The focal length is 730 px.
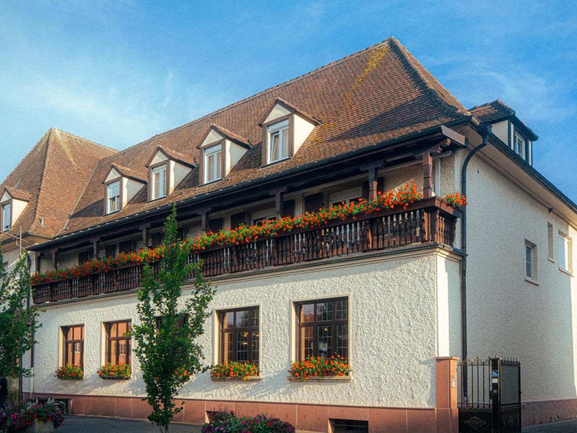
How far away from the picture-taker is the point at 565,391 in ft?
79.8

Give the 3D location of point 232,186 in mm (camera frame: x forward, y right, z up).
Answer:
(21415, -1667, 892)

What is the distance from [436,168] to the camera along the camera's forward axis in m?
18.3

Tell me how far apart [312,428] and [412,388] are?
118 inches

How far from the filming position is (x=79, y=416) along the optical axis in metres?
24.6

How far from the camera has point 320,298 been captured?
18.5 meters

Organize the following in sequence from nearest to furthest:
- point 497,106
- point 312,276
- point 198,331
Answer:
1. point 198,331
2. point 312,276
3. point 497,106

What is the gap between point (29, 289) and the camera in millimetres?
22767

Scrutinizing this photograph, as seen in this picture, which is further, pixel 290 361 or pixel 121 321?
pixel 121 321

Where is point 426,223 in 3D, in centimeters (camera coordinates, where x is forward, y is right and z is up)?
(1665, 313, -15)

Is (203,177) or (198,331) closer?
(198,331)

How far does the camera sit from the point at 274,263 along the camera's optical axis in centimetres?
1962

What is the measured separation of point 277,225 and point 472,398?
647 centimetres

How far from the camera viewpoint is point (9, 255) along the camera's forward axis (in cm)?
3152

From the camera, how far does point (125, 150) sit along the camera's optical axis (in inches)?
1352

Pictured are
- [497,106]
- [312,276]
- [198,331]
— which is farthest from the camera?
[497,106]

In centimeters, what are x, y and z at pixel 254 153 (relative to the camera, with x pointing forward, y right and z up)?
(2359, -109, 203)

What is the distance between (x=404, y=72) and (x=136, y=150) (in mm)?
15264

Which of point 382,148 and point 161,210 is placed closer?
point 382,148

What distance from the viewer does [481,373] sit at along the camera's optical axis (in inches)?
699

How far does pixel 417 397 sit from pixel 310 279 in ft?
13.6

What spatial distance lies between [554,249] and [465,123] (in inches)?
391

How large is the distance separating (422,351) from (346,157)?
514 centimetres
